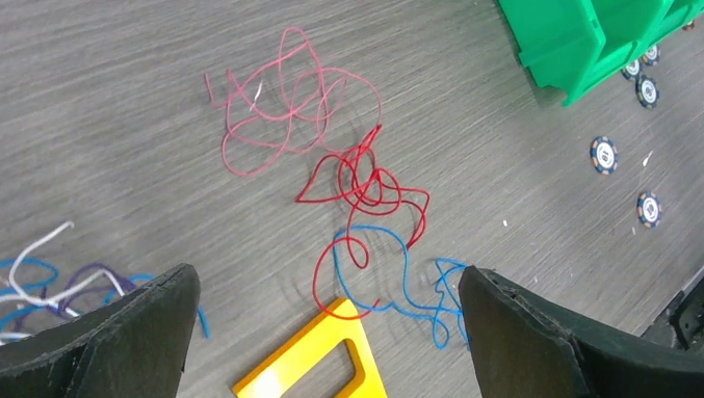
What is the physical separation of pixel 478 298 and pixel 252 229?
0.665 feet

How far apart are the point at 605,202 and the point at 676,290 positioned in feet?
0.492

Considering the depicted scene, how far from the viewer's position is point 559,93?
1.510 feet

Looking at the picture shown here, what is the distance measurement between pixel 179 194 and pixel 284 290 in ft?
0.308

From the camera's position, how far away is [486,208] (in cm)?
39.7

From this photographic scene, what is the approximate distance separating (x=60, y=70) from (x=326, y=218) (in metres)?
0.189

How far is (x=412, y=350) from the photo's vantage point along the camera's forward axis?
34.5 centimetres

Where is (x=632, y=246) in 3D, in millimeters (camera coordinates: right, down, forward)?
(301, 52, 482)

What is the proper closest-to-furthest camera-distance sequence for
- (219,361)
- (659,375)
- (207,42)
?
1. (659,375)
2. (219,361)
3. (207,42)

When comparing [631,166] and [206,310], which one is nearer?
[206,310]

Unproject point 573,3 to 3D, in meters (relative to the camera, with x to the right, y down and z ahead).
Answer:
(0.181, -0.160, 0.375)

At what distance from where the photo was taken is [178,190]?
11.20 inches

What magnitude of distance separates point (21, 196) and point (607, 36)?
526mm

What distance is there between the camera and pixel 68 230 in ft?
0.833

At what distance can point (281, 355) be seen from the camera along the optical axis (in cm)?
28.5

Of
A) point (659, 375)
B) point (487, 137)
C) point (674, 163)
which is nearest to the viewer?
point (659, 375)

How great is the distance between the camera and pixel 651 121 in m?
0.527

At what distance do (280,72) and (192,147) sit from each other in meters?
0.085

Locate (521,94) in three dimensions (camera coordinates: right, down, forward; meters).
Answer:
(0.161, -0.100, 0.435)

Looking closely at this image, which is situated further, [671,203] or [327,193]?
[671,203]

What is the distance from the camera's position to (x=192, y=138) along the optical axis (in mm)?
293

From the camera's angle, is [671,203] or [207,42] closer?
[207,42]

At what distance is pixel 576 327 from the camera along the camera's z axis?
8.9 cm
